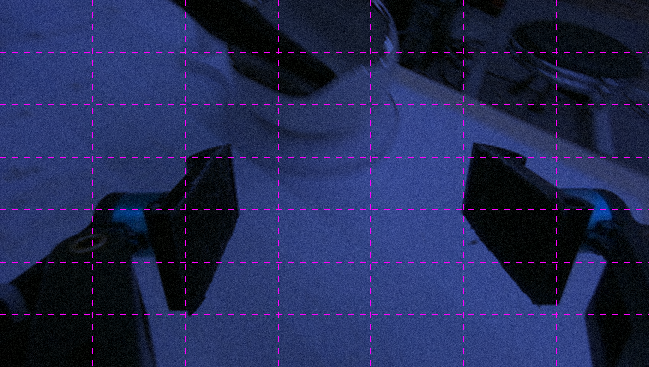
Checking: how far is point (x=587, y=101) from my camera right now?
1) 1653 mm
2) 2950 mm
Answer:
1
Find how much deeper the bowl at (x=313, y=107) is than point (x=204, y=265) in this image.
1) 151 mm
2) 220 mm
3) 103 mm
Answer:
1
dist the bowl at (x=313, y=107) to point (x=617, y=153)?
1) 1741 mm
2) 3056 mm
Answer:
1
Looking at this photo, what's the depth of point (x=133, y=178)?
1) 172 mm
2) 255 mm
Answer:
2
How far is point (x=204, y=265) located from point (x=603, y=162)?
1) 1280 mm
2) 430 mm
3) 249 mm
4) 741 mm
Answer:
2
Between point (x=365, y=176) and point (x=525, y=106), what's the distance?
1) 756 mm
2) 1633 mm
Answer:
2
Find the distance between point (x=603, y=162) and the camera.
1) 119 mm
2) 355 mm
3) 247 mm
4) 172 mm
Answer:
2
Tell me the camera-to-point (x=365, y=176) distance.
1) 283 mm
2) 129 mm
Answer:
1
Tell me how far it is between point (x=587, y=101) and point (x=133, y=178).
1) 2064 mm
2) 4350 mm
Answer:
1
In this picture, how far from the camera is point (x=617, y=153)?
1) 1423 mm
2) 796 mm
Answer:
1
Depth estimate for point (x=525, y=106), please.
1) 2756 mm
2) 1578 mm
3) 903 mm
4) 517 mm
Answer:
2
